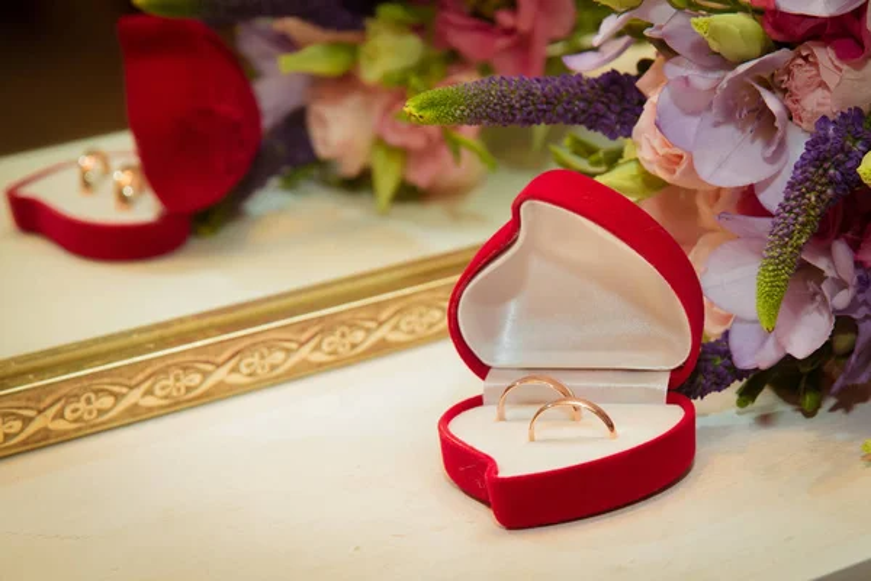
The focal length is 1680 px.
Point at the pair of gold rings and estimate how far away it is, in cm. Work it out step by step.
Position in the image: (555, 404)
Endpoints: (503, 392), (613, 421)
Apparent size = sqrt((613 - 503)**2 + (421 - 392)**2) = 114 px
Real size ~ 2.4 cm
Distance = focal length * real size / apparent size = 1680 * 2.4 / 114 = 35.4 cm
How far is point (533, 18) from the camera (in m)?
0.462
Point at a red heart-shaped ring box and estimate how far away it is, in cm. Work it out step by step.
Position in the image: (581, 339)
Endpoints: (552, 522), (595, 182)
Apparent size = sqrt((595 - 552)**2 + (522 - 182)**2) = 343 px
Real size ~ 7.5 cm
Distance = focal length * real size / apparent size = 1680 * 7.5 / 343 = 36.7 cm
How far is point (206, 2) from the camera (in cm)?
45.6
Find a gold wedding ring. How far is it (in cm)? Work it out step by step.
Position in the image: (574, 407)
Endpoints: (533, 416), (610, 417)
Apparent size = sqrt((610 - 533)**2 + (417 - 416)**2) = 77 px
Real size ~ 1.6 cm
Distance = focal length * real size / apparent size = 1680 * 1.6 / 77 = 34.9 cm
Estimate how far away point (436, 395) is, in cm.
41.0
